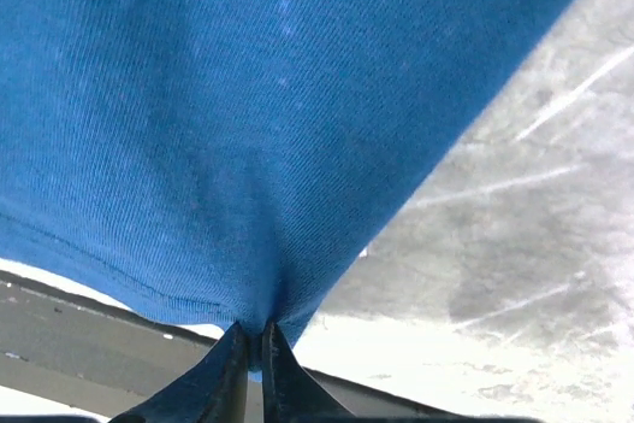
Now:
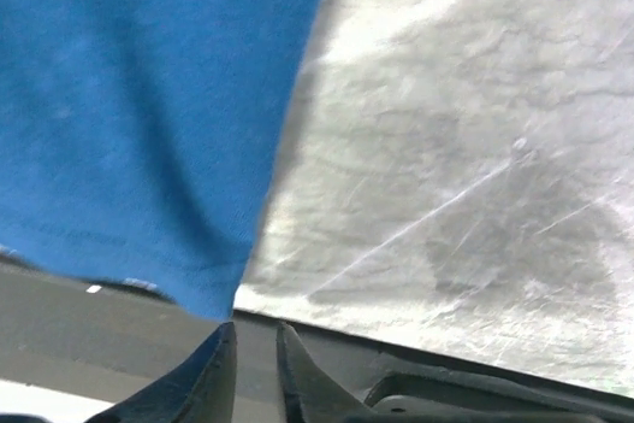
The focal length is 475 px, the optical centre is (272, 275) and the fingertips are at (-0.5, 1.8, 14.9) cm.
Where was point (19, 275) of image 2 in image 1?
[103, 317]
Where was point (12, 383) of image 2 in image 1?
[57, 403]
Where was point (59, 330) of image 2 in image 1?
[122, 365]
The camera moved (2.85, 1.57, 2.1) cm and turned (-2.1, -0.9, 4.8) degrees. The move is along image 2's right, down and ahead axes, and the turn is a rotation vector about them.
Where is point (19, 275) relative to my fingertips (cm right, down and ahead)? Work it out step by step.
In image 1: (103, 317)
Lens distortion: small
Corrected for the turn = (103, 317) rotated by (2.1, 0.9, -4.8) degrees = (115, 313)
Parallax in x = 115 - 19 = 96 px
Pixels from centre = 115 - 272 = -157 px
Depth = (focal length * move right - pixels from centre * move ahead) / parallax = (475 * 2.85 - (-157) * 2.1) / 96 = (1353.75 - (-329.7)) / 96 = 1683.45 / 96 = 17.5 cm
Right of the camera = (x - centre x) * depth / focal length = (19 - 272) * 17.5 / 475 = -9.3 cm
Down from the camera = (y - centre y) * depth / focal length = (275 - 275) * 17.5 / 475 = 0.0 cm
From the fingertips = (right, down, depth) - fingertips = (-9.3, 0.0, 17.5) - (-0.5, 1.8, 14.9) = (-8.8, -1.8, 2.6) cm
Is that point where the fingertips would close? no
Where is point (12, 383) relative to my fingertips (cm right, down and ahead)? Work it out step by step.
In image 1: (57, 403)
Lens distortion: small
Corrected for the turn = (57, 403) rotated by (2.1, 0.9, -4.8) degrees = (78, 401)
Parallax in x = 78 - 12 = 66 px
Pixels from centre = 78 - 272 = -194 px
Depth = (focal length * move right - pixels from centre * move ahead) / parallax = (475 * 2.85 - (-194) * 2.1) / 66 = (1353.75 - (-407.4)) / 66 = 1761.15 / 66 = 26.7 cm
Right of the camera = (x - centre x) * depth / focal length = (12 - 272) * 26.7 / 475 = -14.6 cm
Down from the camera = (y - centre y) * depth / focal length = (383 - 275) * 26.7 / 475 = 6.1 cm
From the fingertips = (right, down, depth) - fingertips = (-14.6, 6.1, 26.7) - (-0.5, 1.8, 14.9) = (-14.1, 4.3, 11.8) cm
Is that point where the fingertips would close? no
